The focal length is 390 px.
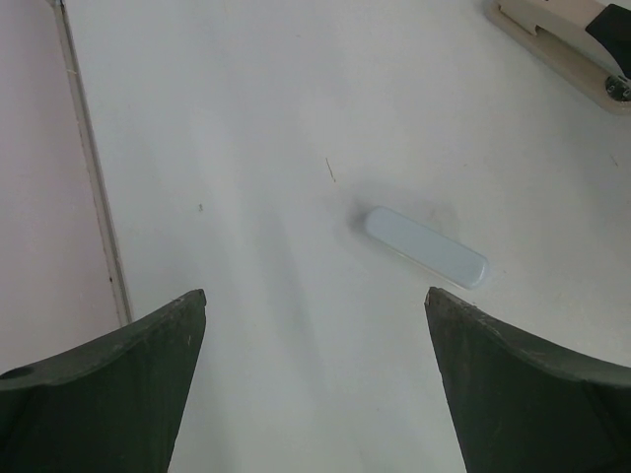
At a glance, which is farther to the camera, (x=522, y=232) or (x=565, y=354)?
(x=522, y=232)

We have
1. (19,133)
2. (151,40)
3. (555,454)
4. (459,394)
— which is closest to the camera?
(555,454)

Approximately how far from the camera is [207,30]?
0.400 meters

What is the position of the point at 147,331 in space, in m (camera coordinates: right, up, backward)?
(-0.045, -0.024, -0.100)

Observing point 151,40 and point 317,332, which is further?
point 151,40

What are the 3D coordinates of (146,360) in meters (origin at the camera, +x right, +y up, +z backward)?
(-0.044, -0.030, -0.097)

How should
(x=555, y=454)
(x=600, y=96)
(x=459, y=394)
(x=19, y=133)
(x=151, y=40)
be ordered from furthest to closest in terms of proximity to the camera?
(x=151, y=40) > (x=19, y=133) > (x=600, y=96) > (x=459, y=394) > (x=555, y=454)

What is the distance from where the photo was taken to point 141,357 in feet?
0.310

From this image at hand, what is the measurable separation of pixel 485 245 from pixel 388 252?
82 millimetres

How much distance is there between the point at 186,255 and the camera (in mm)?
383

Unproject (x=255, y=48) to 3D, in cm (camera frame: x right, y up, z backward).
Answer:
(-6.4, 19.3, -38.7)

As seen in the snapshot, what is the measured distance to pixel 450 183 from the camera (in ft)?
1.109

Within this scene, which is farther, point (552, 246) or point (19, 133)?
point (19, 133)

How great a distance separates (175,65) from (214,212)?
0.543ft

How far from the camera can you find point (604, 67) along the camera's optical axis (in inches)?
12.06

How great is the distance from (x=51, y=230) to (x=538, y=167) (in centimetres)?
44.9

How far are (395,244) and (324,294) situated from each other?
8.4 cm

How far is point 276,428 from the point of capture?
0.348 m

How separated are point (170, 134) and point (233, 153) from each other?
0.246ft

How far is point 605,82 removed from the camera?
31.6 centimetres

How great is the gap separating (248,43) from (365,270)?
0.257 m

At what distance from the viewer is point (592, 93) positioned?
319 mm

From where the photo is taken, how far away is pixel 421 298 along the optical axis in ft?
1.097
